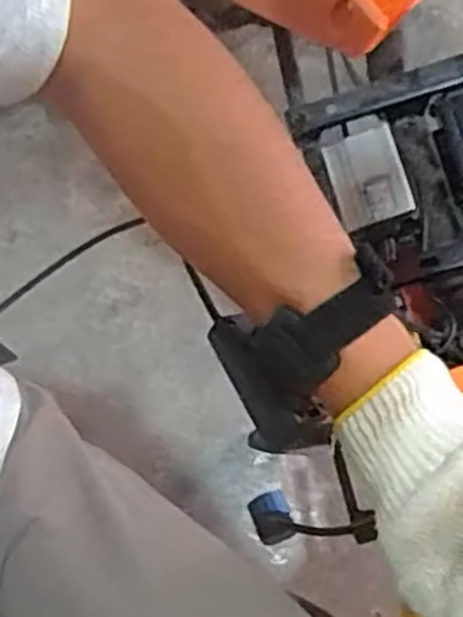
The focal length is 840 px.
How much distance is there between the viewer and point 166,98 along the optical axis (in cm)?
34.7

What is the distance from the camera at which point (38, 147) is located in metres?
1.08

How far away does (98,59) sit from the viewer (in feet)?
1.12

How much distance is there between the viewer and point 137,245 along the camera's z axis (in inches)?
41.18

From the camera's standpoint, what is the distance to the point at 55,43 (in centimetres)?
33.3

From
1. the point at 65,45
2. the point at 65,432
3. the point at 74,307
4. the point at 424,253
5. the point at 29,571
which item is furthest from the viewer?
the point at 74,307

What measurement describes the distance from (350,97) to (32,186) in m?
0.42

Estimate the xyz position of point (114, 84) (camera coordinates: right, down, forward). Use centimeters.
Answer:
(-4.6, -8.8, 34.6)

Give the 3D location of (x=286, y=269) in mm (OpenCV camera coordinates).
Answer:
(24, -16, 367)

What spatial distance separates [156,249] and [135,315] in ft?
0.28

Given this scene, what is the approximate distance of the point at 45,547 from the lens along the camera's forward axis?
0.48 metres

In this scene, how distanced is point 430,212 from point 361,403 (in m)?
0.49

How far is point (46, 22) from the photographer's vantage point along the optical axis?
33.0 cm

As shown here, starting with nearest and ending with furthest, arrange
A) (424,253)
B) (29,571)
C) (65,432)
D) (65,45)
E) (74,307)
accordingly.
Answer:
(65,45) < (29,571) < (65,432) < (424,253) < (74,307)

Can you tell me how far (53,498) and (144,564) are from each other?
67 mm

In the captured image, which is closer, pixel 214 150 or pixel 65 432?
pixel 214 150

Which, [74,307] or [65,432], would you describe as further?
[74,307]

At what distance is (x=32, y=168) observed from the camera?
107.6 centimetres

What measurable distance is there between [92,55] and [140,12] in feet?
0.09

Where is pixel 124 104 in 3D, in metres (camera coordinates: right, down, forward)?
(-0.043, -0.081, 0.349)

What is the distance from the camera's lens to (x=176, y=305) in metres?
1.05

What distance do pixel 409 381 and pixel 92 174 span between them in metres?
0.78

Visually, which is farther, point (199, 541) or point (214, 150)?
point (199, 541)
